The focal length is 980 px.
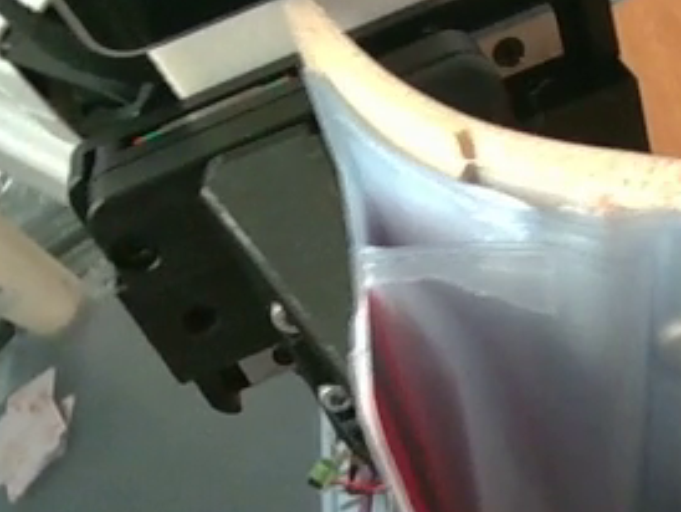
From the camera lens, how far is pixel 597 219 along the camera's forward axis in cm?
8.5

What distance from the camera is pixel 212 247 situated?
17.5 cm

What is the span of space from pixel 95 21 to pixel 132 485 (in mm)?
565

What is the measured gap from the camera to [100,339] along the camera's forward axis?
80.4 cm

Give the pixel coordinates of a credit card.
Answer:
(463,490)

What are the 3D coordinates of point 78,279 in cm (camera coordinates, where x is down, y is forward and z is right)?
(2.2, 87.0, -22.1)

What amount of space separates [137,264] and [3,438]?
0.678 meters

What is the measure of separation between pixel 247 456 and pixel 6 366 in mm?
347

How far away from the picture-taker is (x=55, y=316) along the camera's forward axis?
0.839 metres

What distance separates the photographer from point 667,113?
553mm

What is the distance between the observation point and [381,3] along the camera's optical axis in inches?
7.87

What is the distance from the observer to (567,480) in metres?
0.101

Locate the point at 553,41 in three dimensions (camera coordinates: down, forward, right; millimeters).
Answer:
(-38, 176, 38)

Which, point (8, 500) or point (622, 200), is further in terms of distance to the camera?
point (8, 500)

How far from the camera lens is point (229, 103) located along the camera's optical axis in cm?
17.8

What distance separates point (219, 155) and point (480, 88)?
43 mm
